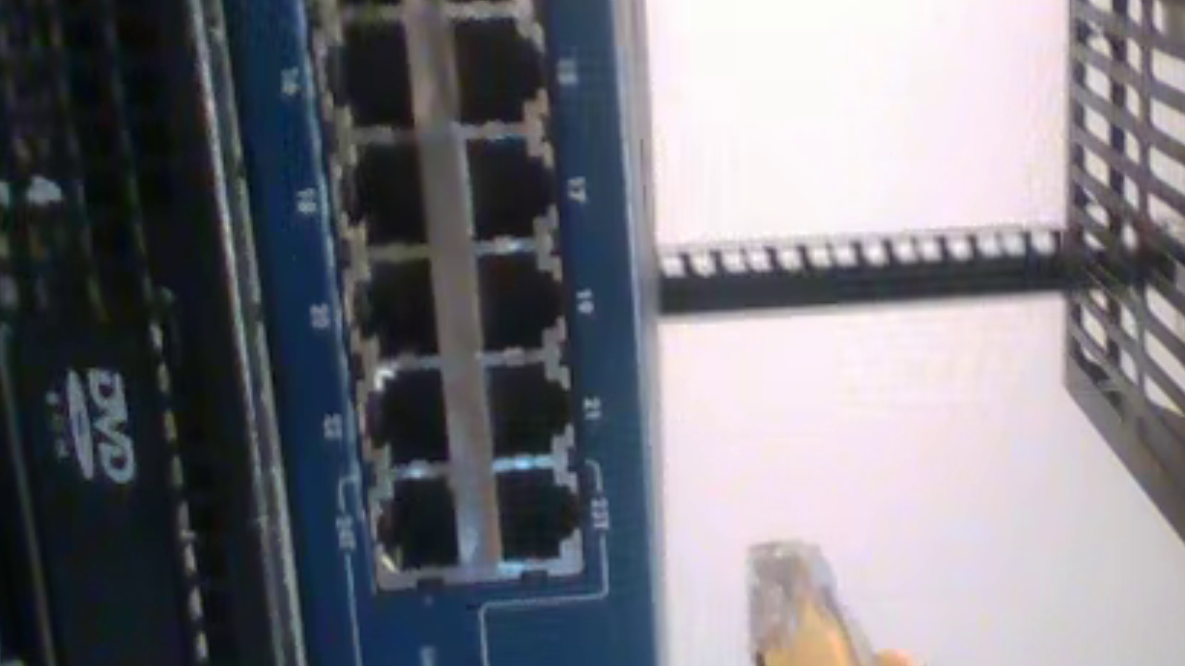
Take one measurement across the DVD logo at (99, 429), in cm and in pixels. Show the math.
Physical size ≈ 1.2 cm
Opposite edges: (92, 369), (106, 475)
Size in the image = √((106 − 92)² + (475 − 369)²) = 107 px
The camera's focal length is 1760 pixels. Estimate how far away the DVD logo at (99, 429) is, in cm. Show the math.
Distance = focal length × physical size / size in the image = 1760 × 1.2 / 107 = 19.7 cm
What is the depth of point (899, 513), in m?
2.844
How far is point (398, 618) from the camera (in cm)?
22.3
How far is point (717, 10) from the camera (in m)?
2.616
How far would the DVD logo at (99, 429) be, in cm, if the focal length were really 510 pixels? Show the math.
Distance = focal length × physical size / size in the image = 510 × 1.2 / 107 = 5.7 cm
